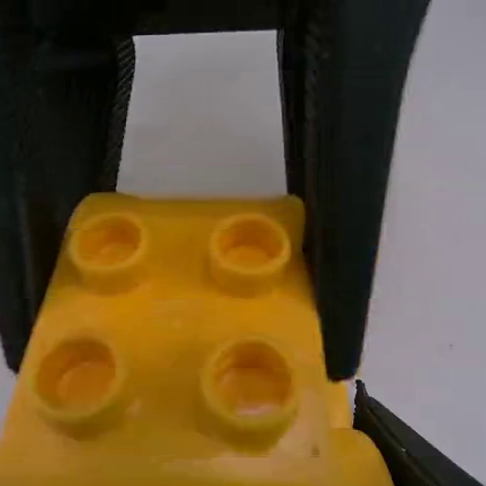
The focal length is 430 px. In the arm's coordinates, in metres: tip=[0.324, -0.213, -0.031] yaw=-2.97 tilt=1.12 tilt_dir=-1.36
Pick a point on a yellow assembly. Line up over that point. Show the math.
Yellow assembly: at (176, 403)
Spot straight below the gripper: (220, 422)
Offset right in the picture ~ 0.000 m
Offset up in the picture ~ -0.014 m (as if seen from straight overhead; perspective puts the point's pixel above the landing spot)
Picture right, in the arm's axes = (cos(yaw), sin(yaw)) = (cos(-2.97), sin(-2.97)) = (-0.985, -0.171)
Picture up, in the arm's axes = (-sin(yaw), cos(yaw)) = (0.171, -0.985)
Move = offset right * picture right + offset up * picture up = 0.000 * (-0.985, -0.171) + (-0.014) * (0.171, -0.985) = (-0.002, 0.014) m
New position = tip + move = (0.324, -0.213) + (-0.002, 0.014) = (0.322, -0.199) m
Length of the move = sqrt((-0.002)**2 + 0.014**2) = 0.014 m
Already lined up (within 0.02 m)? 0.014 < 0.02, so yes
